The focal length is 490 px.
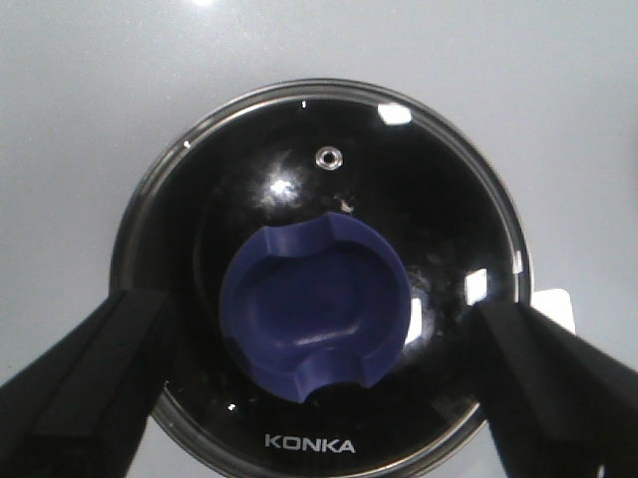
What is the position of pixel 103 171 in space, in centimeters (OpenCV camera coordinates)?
(-12.9, -2.7, 29.3)

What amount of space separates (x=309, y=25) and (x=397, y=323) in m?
0.20

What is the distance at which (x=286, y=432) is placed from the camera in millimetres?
191

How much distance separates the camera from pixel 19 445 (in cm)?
6.8

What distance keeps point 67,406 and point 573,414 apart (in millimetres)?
78

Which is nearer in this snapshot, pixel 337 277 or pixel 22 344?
pixel 337 277

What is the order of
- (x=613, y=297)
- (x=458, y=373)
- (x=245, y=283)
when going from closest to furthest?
(x=245, y=283) < (x=458, y=373) < (x=613, y=297)

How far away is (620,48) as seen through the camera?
0.29m

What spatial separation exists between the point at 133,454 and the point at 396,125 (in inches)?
5.83

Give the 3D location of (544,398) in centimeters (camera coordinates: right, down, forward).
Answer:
(3.7, 3.0, 8.1)

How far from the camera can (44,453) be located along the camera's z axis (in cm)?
7.0

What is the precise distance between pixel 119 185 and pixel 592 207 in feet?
0.92

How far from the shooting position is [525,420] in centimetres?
8.1

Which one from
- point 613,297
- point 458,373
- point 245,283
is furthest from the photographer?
point 613,297

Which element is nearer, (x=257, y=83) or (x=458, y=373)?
(x=458, y=373)

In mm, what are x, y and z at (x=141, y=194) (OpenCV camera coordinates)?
(-73, -9, 201)

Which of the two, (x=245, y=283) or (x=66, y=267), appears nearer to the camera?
(x=245, y=283)

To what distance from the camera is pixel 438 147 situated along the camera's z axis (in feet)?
0.64

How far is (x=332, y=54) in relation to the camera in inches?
11.35

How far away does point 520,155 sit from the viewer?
0.944ft

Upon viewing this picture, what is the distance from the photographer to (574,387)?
8.2 cm

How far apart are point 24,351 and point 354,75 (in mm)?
256

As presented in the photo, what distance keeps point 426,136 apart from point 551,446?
5.48 inches
